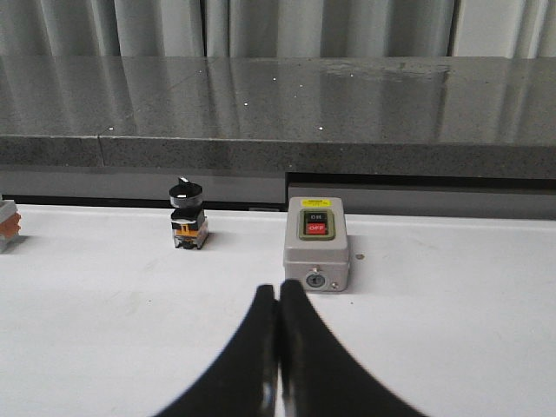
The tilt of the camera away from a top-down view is 62°.
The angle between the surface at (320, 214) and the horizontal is 1°.
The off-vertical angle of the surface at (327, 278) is 0°.
